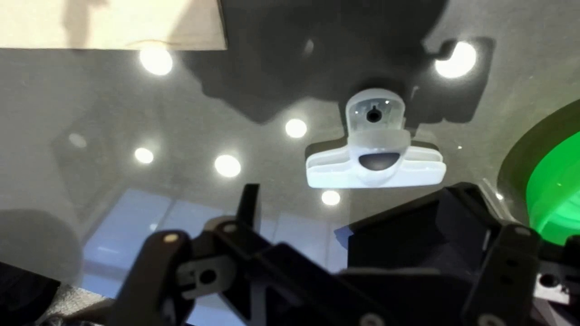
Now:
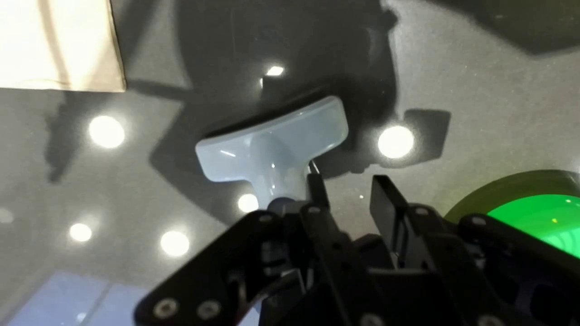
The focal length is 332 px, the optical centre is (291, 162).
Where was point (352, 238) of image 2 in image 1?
[444, 186]
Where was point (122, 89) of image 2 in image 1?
[225, 47]
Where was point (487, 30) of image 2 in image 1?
out of view
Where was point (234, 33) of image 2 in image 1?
out of view
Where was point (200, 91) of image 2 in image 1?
[301, 46]
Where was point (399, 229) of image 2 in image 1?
on the gripper
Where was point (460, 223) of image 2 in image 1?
on the gripper
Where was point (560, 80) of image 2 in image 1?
out of view
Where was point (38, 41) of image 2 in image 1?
[145, 3]
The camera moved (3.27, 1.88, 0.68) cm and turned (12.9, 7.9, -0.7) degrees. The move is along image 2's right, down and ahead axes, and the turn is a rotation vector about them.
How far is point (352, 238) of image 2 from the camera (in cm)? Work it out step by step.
In image 1: (444, 186)
Lens distortion: small
With the camera's turn undone = (444, 186) rotated by (-12.9, -7.9, 0.7) degrees = (396, 262)
Shift in x = 396 - 352 = 44 px
Pixels from centre = 396 - 291 = 105 px
Depth = (focal length * move right - pixels from centre * move ahead) / shift = (332 * 3.27 - 105 * 0.68) / 44 = (1085.64 - 71.4) / 44 = 1014.24 / 44 = 23.1 cm
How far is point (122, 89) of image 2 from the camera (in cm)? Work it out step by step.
In image 1: (225, 47)
Lens distortion: small
With the camera's turn undone = (225, 47) rotated by (-12.9, -7.9, 0.7) degrees = (181, 122)
Shift in x = 181 - 122 = 59 px
Pixels from centre = 181 - 291 = -110 px
Depth = (focal length * move right - pixels from centre * move ahead) / shift = (332 * 3.27 - (-110) * 0.68) / 59 = (1085.64 - (-74.8)) / 59 = 1160.44 / 59 = 19.7 cm
